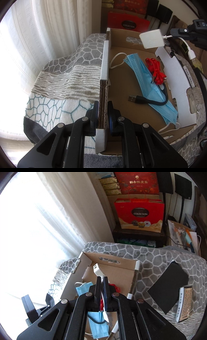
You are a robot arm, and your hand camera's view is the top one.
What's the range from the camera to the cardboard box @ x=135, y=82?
around 16.1 cm
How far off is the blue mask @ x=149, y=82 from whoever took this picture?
around 14.2 cm
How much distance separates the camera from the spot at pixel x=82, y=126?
around 6.5 cm
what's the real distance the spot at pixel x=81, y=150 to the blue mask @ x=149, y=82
around 15.6 cm
